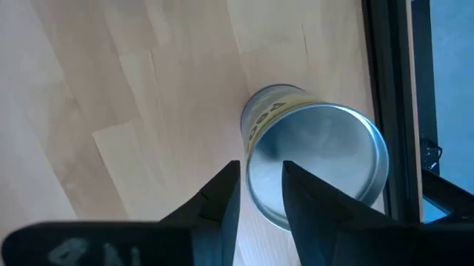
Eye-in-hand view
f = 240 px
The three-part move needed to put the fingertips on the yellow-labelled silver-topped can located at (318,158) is 3.1 cm to the right, 0.1 cm up and 1.1 cm forward.
